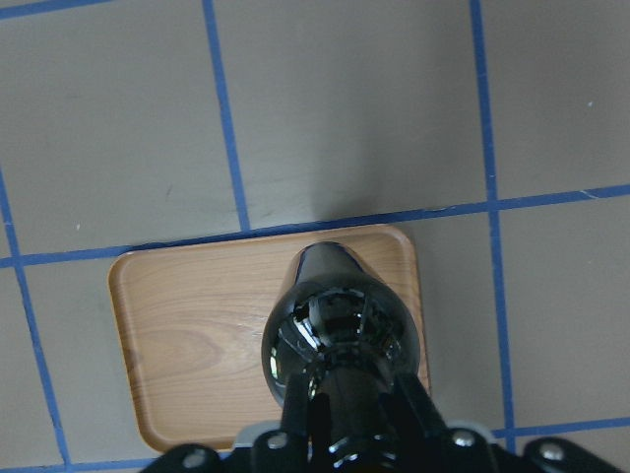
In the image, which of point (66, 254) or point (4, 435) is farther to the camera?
point (4, 435)

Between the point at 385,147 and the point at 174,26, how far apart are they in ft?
0.744

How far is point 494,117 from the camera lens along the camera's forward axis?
0.430m

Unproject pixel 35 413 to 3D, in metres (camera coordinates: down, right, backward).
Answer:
(0.196, -0.317, -0.507)

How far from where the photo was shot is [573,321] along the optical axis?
1.510 ft

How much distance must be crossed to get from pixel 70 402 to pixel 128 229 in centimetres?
20.8

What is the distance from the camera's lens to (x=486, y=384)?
475mm

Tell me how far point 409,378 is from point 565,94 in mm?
380

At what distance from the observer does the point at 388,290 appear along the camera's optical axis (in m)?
0.227

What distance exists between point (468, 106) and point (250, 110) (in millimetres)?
205

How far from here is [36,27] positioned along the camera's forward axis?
434 millimetres

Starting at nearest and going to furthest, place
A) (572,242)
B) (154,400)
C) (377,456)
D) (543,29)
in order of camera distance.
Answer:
(377,456) < (543,29) < (572,242) < (154,400)

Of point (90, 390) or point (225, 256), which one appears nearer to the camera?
point (225, 256)

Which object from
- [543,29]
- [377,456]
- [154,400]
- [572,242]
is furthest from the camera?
[154,400]

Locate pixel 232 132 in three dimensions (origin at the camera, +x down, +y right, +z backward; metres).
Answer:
(-0.099, -0.087, -0.444)

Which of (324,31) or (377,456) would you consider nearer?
(377,456)

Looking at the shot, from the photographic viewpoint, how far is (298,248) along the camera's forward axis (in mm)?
458

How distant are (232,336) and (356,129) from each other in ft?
0.800

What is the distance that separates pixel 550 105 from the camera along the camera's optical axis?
426mm

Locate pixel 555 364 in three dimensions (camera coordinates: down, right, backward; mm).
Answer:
(131, 237, -468)

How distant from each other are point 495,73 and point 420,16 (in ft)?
0.283

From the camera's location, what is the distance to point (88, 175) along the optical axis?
45.8 cm

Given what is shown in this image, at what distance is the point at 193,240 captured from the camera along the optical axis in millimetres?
464
